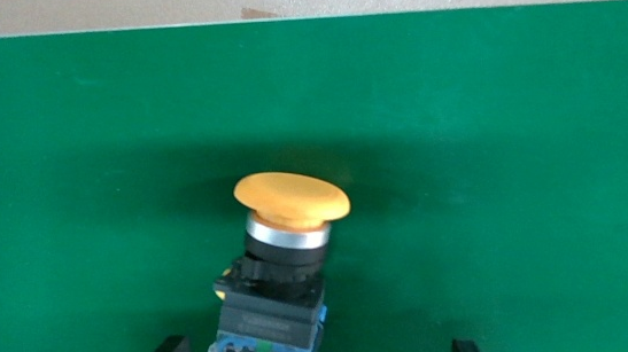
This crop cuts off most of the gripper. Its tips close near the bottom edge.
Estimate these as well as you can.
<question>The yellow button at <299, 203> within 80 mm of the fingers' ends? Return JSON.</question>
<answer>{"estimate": true}</answer>
